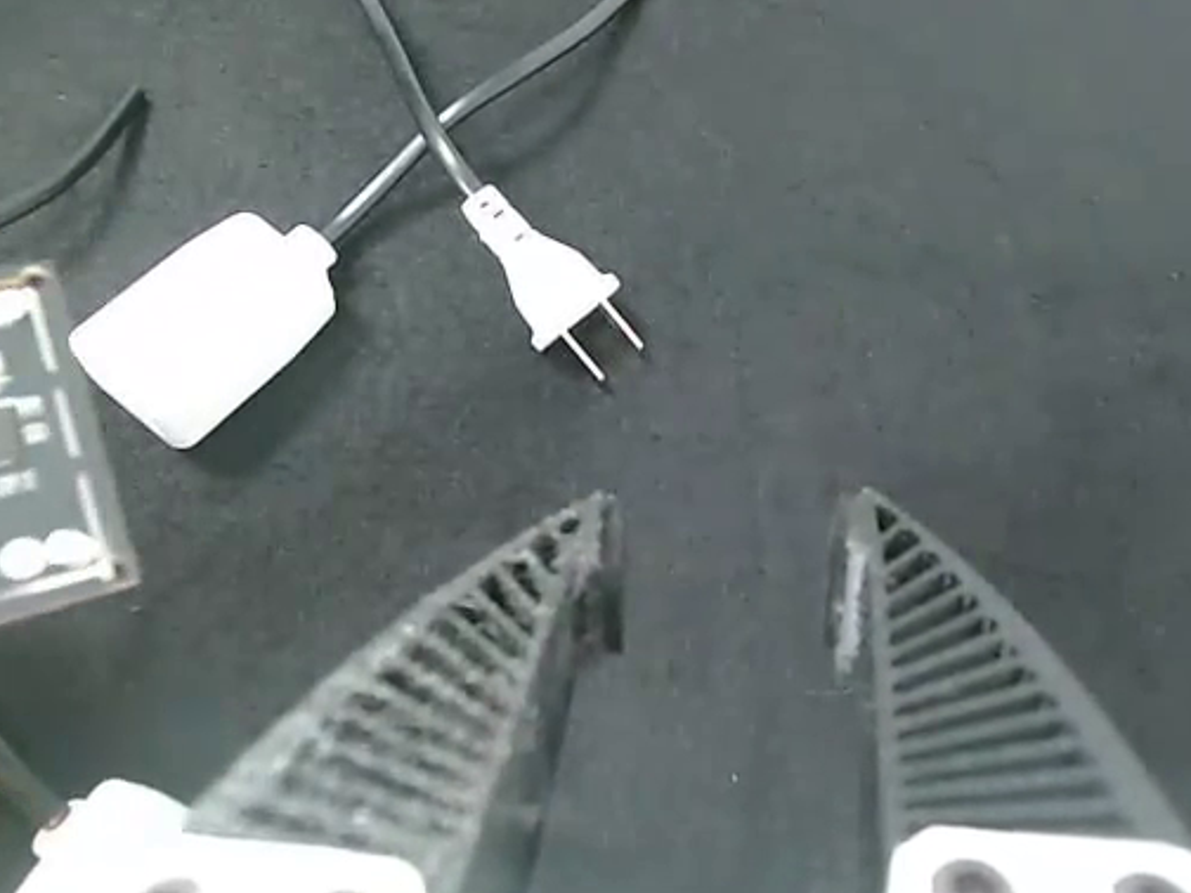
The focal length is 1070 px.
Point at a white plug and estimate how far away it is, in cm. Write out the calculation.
Position in the image: (204, 329)
Endpoints: (118, 401), (312, 232)
Size in the image = √((312 − 118)² + (401 − 232)²) = 257 px
Real size ≈ 5.7 cm
Depth = focal length × real size / size in the image = 1070 × 5.7 / 257 = 23.7 cm
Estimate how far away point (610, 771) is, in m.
0.221
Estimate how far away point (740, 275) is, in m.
0.265
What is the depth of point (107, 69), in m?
0.267
